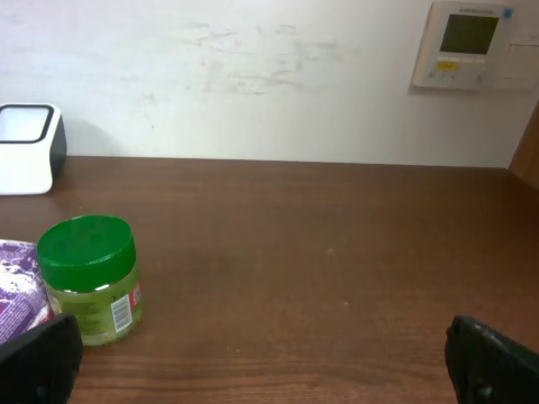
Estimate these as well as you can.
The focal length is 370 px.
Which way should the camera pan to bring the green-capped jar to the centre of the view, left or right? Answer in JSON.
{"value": "left"}

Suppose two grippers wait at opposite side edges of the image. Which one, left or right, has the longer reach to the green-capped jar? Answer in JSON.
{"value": "right"}

